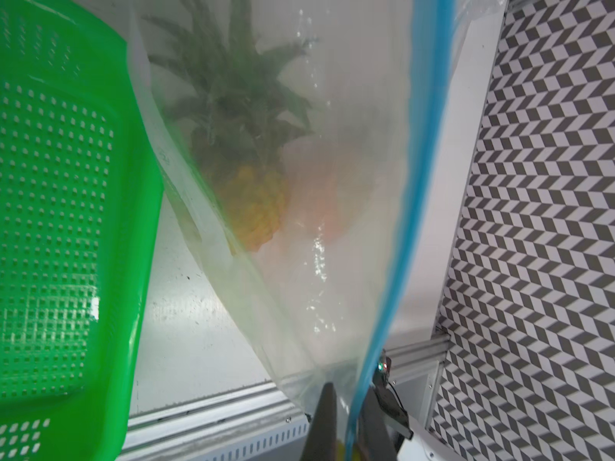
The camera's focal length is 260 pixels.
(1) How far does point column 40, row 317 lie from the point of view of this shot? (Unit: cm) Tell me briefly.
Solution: In camera coordinates, point column 40, row 317 has a depth of 28.5 cm.
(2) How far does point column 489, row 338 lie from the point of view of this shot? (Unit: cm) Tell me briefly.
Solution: In camera coordinates, point column 489, row 338 has a depth of 55.7 cm.
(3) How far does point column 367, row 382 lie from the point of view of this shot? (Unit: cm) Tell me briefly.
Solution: In camera coordinates, point column 367, row 382 has a depth of 7.8 cm.
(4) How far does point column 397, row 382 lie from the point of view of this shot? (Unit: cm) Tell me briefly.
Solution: In camera coordinates, point column 397, row 382 has a depth of 58.1 cm.
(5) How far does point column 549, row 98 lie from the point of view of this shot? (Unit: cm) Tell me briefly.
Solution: In camera coordinates, point column 549, row 98 has a depth of 47.4 cm.
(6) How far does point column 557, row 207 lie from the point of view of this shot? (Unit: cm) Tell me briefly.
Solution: In camera coordinates, point column 557, row 207 has a depth of 45.4 cm.
